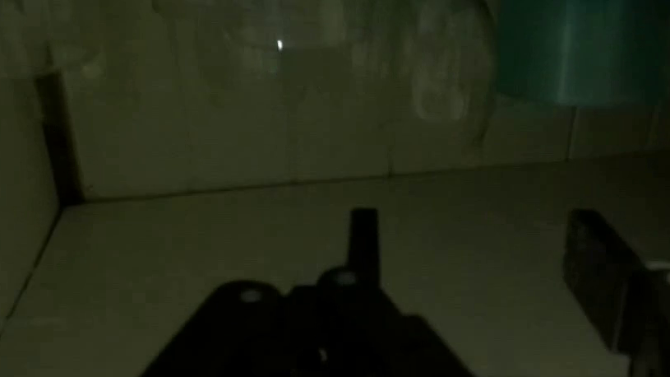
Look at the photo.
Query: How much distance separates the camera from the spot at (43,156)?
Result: The spot at (43,156) is at a depth of 42.5 cm.
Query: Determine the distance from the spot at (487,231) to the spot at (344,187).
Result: The direct distance between the spot at (487,231) and the spot at (344,187) works out to 12.1 cm.
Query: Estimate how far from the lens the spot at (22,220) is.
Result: The distance between the lens and the spot at (22,220) is 37.6 cm.
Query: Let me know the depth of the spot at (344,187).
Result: Looking through the camera, the spot at (344,187) is about 48.1 cm away.
